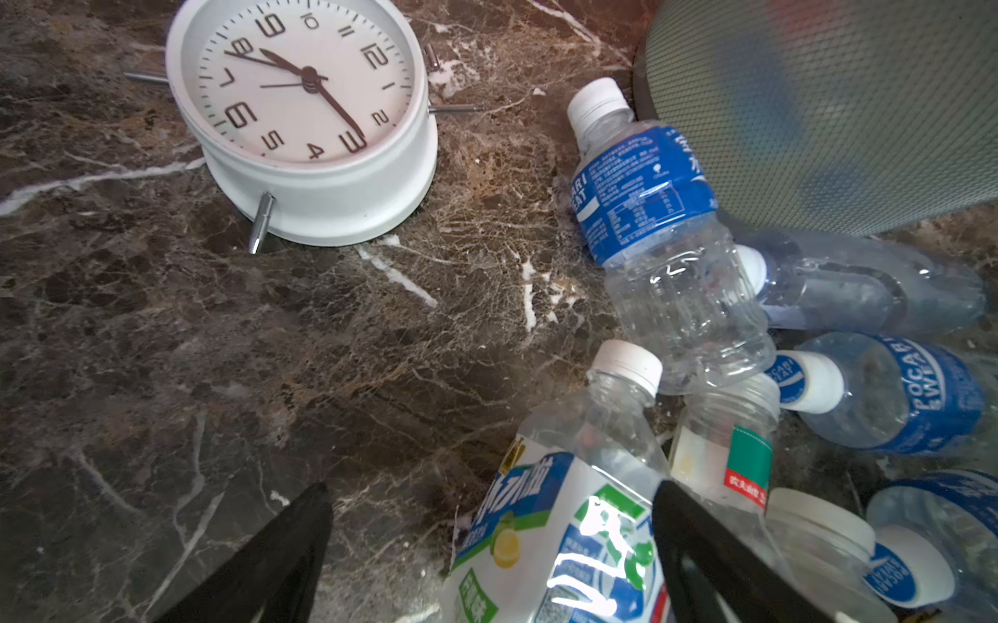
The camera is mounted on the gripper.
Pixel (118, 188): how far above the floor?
Roughly 0.0 cm.
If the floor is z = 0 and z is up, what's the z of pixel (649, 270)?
Roughly 5.0 cm.
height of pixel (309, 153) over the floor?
Roughly 4.3 cm.
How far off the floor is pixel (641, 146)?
Roughly 6.1 cm.
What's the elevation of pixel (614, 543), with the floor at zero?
Roughly 7.0 cm.
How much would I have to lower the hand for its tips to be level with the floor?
Roughly 8.6 cm.
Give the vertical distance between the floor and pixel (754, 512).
Roughly 5.0 cm.
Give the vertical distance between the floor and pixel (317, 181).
Roughly 5.0 cm.
